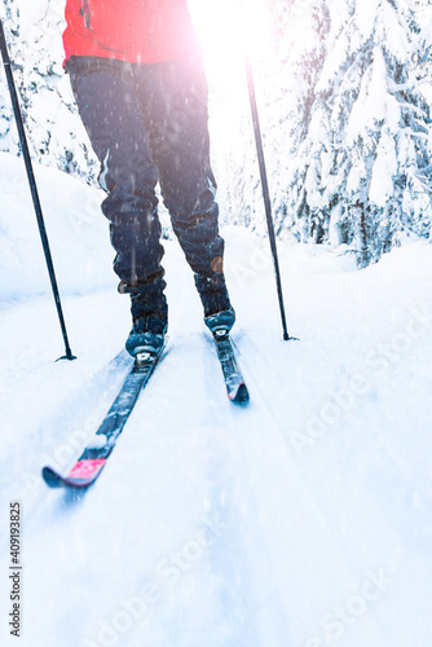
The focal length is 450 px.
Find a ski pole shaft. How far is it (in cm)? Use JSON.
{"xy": [265, 189], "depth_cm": 157.7}
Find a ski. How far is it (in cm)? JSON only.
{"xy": [106, 428], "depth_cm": 88.2}
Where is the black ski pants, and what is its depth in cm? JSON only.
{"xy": [150, 153], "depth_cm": 138.8}
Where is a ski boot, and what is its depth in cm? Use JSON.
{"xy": [148, 322], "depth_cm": 142.2}
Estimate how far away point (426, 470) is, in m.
0.721
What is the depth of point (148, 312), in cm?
144.6
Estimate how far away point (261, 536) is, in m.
0.639
